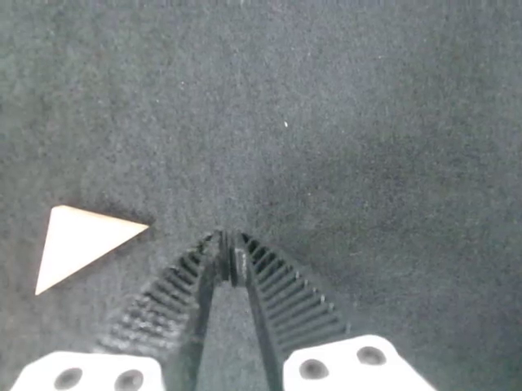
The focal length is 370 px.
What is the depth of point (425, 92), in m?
0.14
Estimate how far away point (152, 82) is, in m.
0.14
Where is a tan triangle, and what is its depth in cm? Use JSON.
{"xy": [82, 239], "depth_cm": 13.9}
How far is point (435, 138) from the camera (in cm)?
14.2
